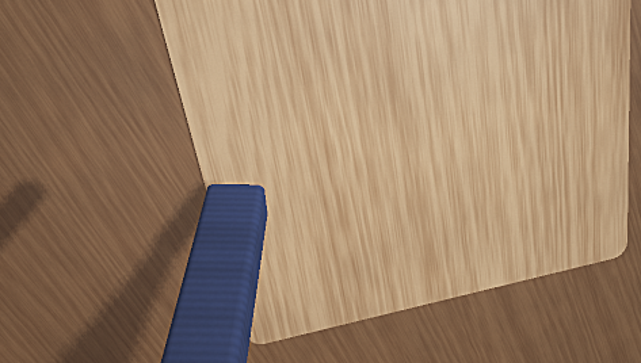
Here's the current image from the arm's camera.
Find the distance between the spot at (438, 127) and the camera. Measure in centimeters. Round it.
32cm

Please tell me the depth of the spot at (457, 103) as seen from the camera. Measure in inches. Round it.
12in

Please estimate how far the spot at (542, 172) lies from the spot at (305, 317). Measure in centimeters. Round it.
19cm

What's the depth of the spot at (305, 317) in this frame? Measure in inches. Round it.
14in

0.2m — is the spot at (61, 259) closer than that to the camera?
no

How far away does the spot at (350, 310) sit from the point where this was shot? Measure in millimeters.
359mm

